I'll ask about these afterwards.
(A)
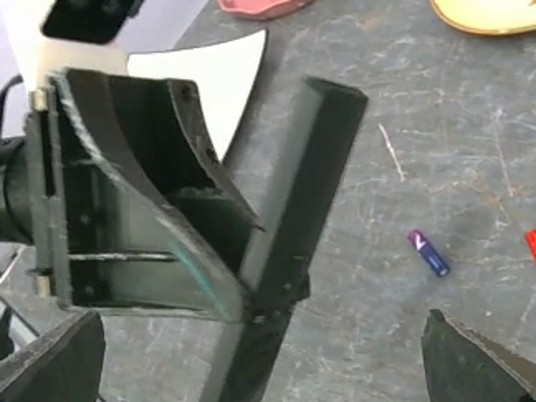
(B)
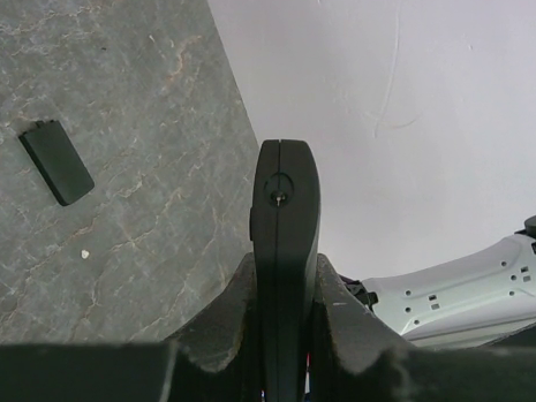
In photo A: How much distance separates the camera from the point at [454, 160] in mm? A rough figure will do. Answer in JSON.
{"result_mm": 509}

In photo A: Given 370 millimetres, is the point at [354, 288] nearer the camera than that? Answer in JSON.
{"result": false}

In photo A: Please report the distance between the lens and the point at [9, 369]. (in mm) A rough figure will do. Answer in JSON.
{"result_mm": 107}

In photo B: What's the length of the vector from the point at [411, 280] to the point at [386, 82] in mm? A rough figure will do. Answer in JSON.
{"result_mm": 367}

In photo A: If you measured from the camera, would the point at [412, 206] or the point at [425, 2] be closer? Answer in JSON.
{"result": "point at [412, 206]"}

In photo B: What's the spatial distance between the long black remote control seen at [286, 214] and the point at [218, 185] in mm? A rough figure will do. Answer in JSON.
{"result_mm": 498}

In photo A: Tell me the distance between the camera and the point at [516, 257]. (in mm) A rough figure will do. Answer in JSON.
{"result_mm": 440}

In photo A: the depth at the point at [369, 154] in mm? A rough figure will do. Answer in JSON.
{"result_mm": 557}

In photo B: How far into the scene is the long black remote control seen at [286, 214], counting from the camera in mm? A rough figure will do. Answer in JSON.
{"result_mm": 87}

